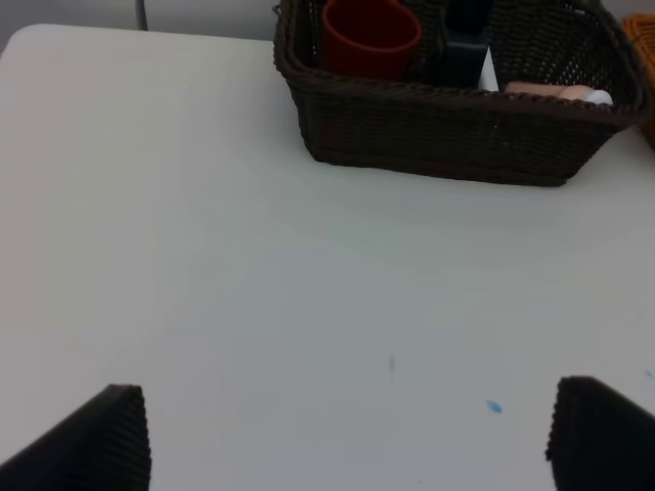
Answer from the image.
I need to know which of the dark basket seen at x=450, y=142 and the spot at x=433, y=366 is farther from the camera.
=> dark basket seen at x=450, y=142
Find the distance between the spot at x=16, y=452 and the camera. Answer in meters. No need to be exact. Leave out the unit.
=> 0.35
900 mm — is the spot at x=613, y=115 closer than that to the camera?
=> yes
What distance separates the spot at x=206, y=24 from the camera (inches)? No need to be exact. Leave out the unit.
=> 25
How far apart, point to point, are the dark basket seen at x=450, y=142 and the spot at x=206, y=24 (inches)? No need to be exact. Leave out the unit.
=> 12
